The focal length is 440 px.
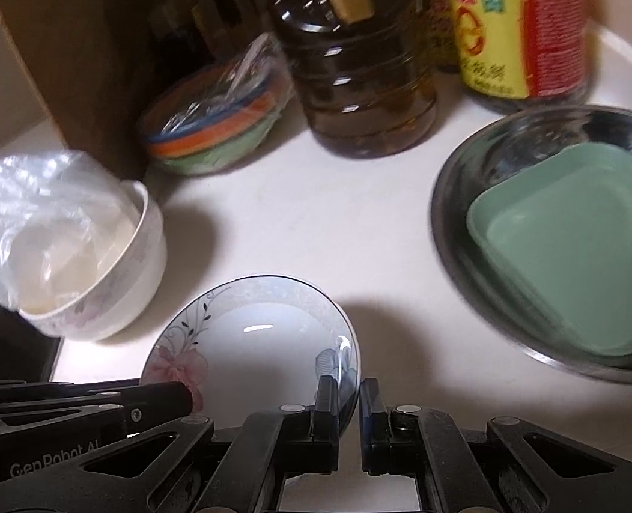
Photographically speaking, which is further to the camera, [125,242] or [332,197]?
[332,197]

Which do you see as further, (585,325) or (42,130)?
(42,130)

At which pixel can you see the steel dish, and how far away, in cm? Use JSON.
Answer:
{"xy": [468, 166], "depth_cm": 26.1}

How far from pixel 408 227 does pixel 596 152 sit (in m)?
0.142

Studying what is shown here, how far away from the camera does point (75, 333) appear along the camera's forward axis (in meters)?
0.261

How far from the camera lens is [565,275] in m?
0.215

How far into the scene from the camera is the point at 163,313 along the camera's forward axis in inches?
11.87

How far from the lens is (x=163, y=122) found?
371 millimetres

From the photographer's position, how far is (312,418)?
98 millimetres

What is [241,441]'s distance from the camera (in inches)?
3.20

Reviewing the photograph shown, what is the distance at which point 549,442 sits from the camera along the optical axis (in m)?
0.073

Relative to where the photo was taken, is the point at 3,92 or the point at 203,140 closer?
the point at 3,92

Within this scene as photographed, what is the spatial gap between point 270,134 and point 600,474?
15.81 inches

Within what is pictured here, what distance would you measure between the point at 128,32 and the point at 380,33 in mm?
290

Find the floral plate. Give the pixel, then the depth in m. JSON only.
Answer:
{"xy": [252, 334], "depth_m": 0.185}

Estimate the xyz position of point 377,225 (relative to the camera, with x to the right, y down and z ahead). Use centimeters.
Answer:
(4.0, -2.0, 29.3)

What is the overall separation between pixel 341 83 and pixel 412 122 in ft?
0.204

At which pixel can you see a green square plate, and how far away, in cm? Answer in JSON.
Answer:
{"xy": [601, 244], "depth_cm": 22.0}

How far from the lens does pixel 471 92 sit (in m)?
0.347

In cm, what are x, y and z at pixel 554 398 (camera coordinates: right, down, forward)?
(11.0, 6.5, 18.2)
